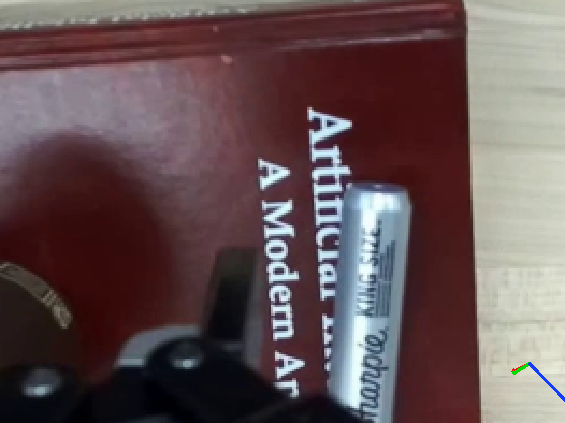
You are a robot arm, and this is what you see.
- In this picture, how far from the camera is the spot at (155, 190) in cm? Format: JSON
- {"answer_cm": 25.6}
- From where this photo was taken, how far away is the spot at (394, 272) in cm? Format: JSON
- {"answer_cm": 24.0}
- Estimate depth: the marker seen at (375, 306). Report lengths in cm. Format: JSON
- {"answer_cm": 24.1}
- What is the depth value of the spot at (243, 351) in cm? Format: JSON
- {"answer_cm": 12.8}
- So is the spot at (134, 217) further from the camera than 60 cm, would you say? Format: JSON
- {"answer": false}
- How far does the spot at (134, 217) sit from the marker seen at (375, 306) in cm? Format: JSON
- {"answer_cm": 8.0}
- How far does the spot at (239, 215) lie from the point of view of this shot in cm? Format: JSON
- {"answer_cm": 25.7}
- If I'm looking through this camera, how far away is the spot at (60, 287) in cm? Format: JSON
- {"answer_cm": 26.5}
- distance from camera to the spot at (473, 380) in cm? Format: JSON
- {"answer_cm": 26.7}
